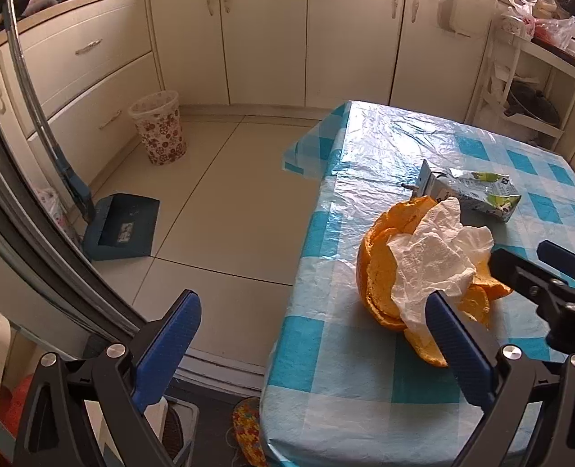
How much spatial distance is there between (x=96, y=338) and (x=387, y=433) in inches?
24.77

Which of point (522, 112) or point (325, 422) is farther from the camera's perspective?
point (522, 112)

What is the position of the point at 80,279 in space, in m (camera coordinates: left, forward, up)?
(0.285, 0.301, -0.068)

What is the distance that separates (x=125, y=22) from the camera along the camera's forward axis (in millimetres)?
773

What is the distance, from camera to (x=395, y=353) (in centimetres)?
18.2

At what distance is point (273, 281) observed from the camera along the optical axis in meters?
0.734

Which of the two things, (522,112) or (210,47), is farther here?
(210,47)

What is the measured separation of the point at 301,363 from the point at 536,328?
0.224m

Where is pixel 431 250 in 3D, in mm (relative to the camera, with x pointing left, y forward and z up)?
(-98, 173, -13)

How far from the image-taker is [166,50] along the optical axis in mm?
1018

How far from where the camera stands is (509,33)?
20.60 inches

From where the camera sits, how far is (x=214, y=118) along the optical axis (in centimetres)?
128.6

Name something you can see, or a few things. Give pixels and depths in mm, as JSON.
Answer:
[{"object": "shelf rack", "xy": [534, 102], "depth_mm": 672}, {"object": "blue dustpan", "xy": [119, 228], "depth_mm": 830}, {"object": "crumpled white tissue", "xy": [435, 264], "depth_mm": 170}, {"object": "patterned waste basket", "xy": [160, 129], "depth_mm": 941}, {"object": "flattened drink carton", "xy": [480, 192], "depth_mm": 243}]

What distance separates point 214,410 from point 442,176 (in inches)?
24.61

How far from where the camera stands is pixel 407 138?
36.5cm

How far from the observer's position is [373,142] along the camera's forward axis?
1.169 ft

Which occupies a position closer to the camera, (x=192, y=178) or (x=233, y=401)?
(x=233, y=401)

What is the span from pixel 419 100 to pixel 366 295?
1.123m
